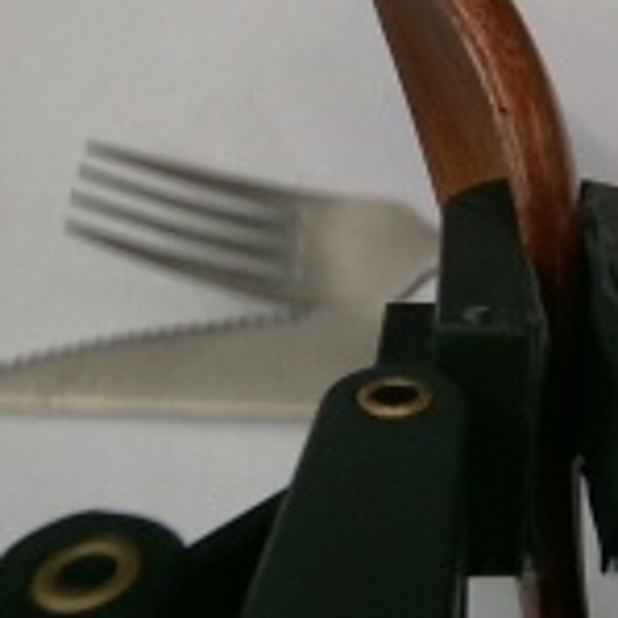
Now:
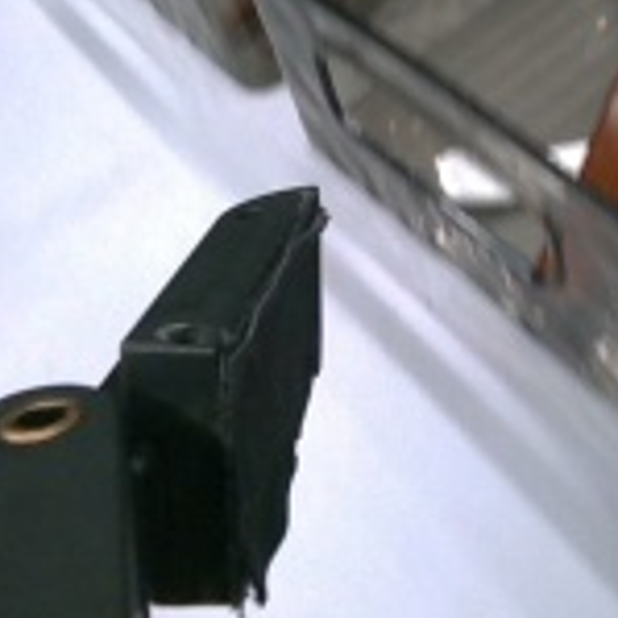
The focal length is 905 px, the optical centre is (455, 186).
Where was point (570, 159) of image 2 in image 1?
out of view
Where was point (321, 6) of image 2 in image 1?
out of view
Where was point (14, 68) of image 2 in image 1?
out of view
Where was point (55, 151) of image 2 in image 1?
out of view
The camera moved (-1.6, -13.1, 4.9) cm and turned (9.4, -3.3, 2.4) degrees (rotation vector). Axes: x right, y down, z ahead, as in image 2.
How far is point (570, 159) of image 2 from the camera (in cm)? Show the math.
Match in image 1: out of view, so can't triangulate
Estimated depth: about 25.9 cm
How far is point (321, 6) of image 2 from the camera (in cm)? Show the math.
Match in image 1: out of view, so can't triangulate
Estimated depth: about 20.5 cm
